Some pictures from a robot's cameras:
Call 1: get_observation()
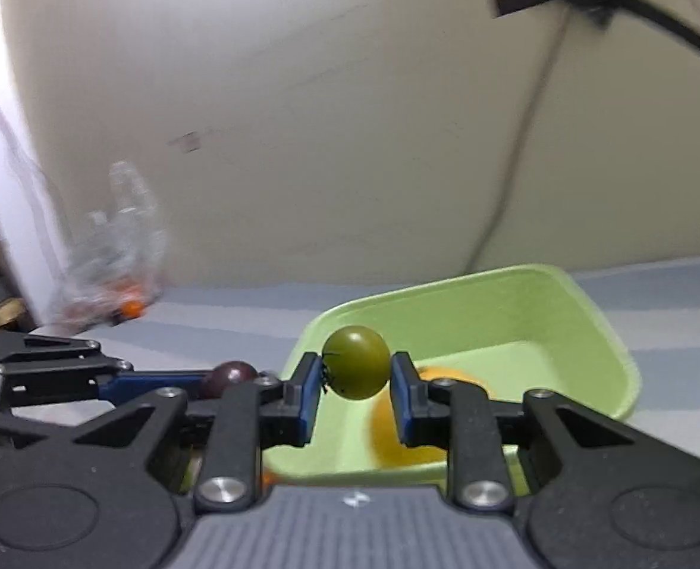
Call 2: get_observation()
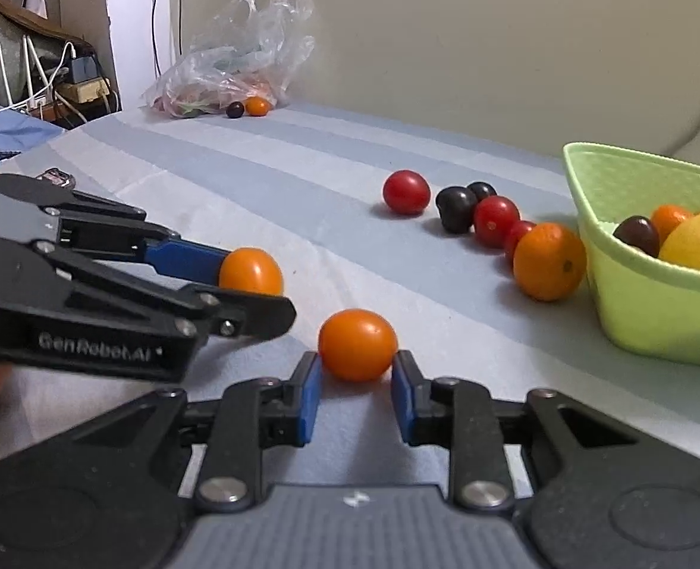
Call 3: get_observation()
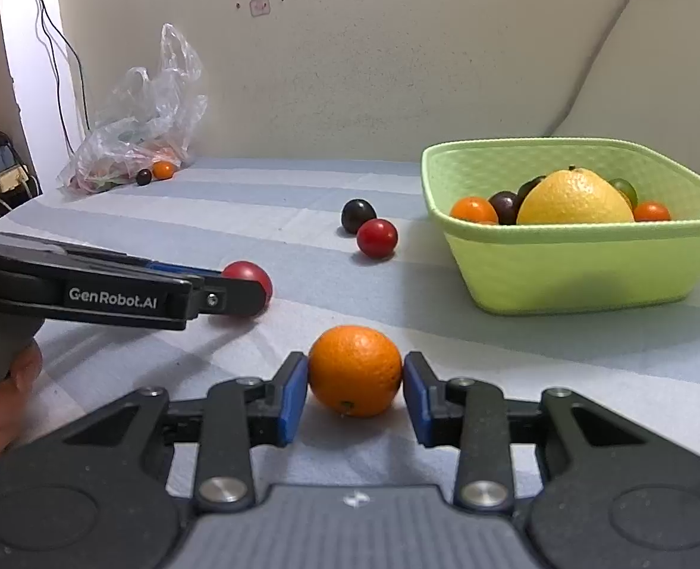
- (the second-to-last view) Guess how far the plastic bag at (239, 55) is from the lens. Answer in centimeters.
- ~57.2 cm
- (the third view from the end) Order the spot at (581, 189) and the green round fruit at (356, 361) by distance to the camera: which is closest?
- The green round fruit at (356, 361)
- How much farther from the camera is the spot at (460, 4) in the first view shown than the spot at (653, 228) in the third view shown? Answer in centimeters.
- 19.2 cm
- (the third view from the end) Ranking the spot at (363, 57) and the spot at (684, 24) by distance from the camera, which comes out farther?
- The spot at (363, 57)
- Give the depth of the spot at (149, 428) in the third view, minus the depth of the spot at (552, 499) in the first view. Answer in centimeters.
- 2.0 cm
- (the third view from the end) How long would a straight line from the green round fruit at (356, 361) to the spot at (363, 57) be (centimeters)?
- ~38.1 cm
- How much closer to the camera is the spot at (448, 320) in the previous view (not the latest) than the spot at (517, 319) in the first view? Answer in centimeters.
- 10.4 cm
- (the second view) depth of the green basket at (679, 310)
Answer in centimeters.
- ~14.0 cm
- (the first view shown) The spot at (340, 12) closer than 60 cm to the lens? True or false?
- True
